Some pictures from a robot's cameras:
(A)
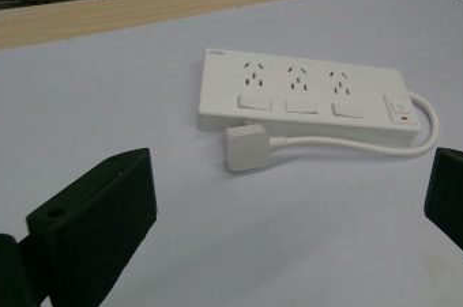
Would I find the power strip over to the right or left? right
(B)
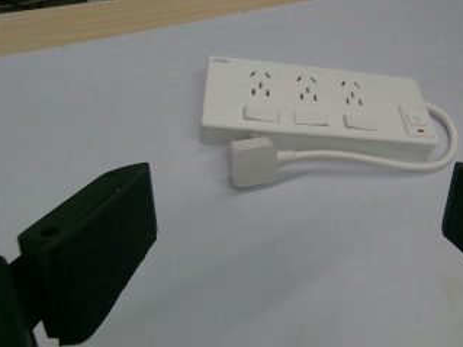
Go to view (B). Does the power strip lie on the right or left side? right
